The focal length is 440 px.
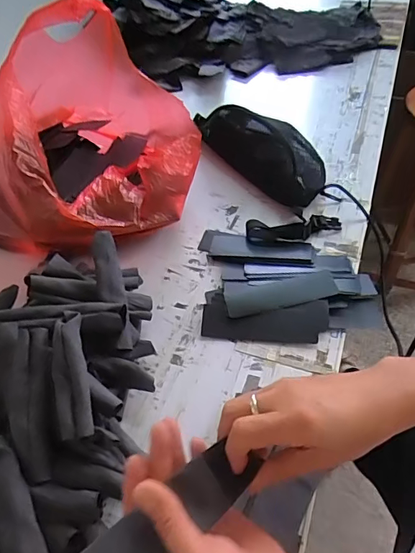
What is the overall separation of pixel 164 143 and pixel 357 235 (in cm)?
41.2

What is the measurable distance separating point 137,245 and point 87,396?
0.976ft

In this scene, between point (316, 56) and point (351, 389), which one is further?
point (316, 56)

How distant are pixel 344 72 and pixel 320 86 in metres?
0.090

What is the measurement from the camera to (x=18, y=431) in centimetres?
44.5

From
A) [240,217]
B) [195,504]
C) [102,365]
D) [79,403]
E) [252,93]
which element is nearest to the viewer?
[195,504]

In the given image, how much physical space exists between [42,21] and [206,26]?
555 mm

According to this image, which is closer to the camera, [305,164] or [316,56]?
[305,164]

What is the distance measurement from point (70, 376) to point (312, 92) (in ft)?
2.709

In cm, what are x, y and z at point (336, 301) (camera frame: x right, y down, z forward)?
(17.2, 3.3, 59.1)

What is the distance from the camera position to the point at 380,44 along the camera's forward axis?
109.7cm

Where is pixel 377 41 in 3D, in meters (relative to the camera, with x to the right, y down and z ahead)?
(0.428, -0.591, 1.094)

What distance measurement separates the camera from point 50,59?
72.2 cm

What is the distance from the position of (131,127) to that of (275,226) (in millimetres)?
346

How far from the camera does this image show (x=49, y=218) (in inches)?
24.46

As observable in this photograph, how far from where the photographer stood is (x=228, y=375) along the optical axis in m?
0.545

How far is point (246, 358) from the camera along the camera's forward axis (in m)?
0.558

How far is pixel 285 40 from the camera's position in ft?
3.481

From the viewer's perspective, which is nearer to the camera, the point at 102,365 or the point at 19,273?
the point at 102,365

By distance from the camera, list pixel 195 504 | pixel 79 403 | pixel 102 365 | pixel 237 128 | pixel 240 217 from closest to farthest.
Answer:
pixel 195 504
pixel 79 403
pixel 102 365
pixel 240 217
pixel 237 128

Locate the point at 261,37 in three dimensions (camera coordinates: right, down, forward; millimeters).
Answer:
(135, -597, 1090)

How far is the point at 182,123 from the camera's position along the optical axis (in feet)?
2.535

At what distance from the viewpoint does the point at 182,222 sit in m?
0.725
